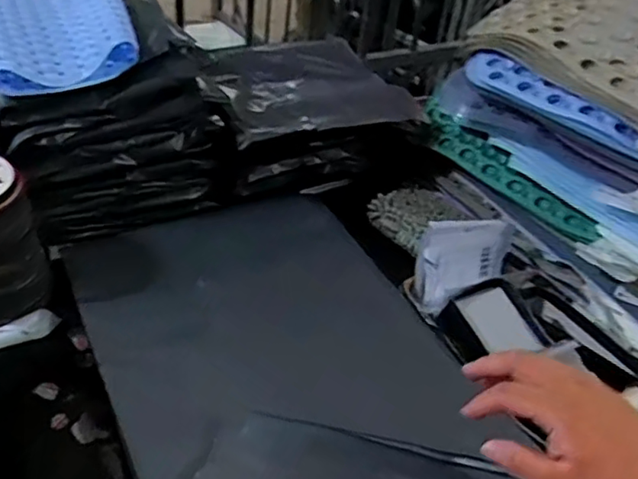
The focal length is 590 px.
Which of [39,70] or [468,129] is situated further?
[468,129]

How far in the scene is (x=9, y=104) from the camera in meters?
0.75

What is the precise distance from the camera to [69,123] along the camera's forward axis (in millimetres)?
785

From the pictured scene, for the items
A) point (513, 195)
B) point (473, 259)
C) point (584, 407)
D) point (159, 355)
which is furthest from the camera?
point (513, 195)

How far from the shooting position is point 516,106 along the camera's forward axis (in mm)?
893

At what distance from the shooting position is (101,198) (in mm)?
875

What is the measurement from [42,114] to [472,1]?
4.009 feet

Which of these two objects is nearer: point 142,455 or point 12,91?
point 142,455

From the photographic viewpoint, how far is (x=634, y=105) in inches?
30.68

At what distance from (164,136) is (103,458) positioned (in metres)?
0.44

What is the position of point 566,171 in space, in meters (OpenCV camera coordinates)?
(0.352, -0.098, 0.874)

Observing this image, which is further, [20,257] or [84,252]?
[84,252]

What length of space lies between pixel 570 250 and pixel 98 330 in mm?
672

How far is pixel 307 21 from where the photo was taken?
2.64 metres

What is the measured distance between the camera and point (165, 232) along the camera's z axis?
87.9 centimetres

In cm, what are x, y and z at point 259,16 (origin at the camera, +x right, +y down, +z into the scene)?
(-28.4, -105.0, 274.6)

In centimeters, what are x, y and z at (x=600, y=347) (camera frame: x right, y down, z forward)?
(37.6, 14.4, 83.0)

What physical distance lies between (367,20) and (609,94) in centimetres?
169.7

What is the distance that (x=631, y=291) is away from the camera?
2.708 ft

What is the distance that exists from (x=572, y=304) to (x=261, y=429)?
52.3 cm

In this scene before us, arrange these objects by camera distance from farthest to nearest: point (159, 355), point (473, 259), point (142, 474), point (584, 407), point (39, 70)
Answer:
point (473, 259) → point (39, 70) → point (159, 355) → point (142, 474) → point (584, 407)

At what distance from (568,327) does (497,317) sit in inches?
5.30

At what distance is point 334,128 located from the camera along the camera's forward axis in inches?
38.01
